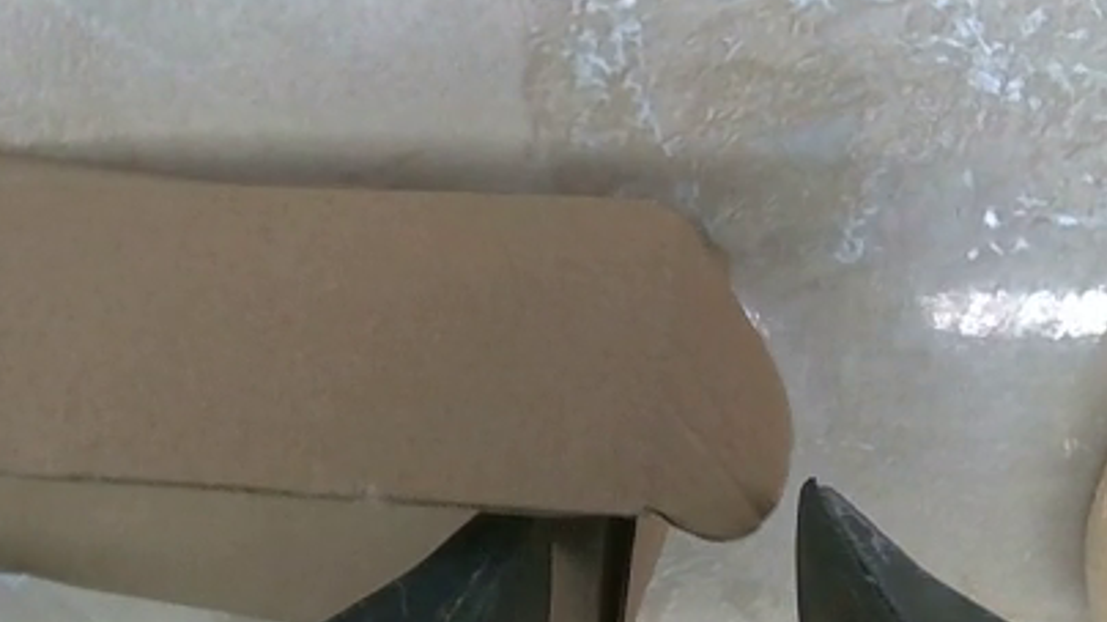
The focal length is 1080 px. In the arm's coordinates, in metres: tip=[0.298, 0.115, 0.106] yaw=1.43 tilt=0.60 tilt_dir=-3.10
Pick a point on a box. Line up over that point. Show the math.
Box: at (184, 390)
Where the gripper would land: (729, 337)
Error right in the image ≈ -0.059 m
Error up in the image ≈ 0.020 m (as if seen from straight overhead; perspective puts the point's pixel below the landing spot)
Image right, in the arm's axes = (cos(yaw), sin(yaw)) = (cos(1.43), sin(1.43)) = (0.140, 0.990)
Image up, in the arm's axes = (-sin(yaw), cos(yaw)) = (-0.990, 0.140)
Move = error right × image right + error up × image up = -0.059 × (0.140, 0.990) + 0.020 × (-0.990, 0.140) = (-0.028, -0.056) m
Goal = tip + move = (0.298, 0.115) + (-0.028, -0.056) = (0.270, 0.059) m
Length of the move = √((-0.028)² + (-0.056)²) = 0.063 m
Lined up before the move (within 0.02 m)? 0.063 ≥ 0.02, so no
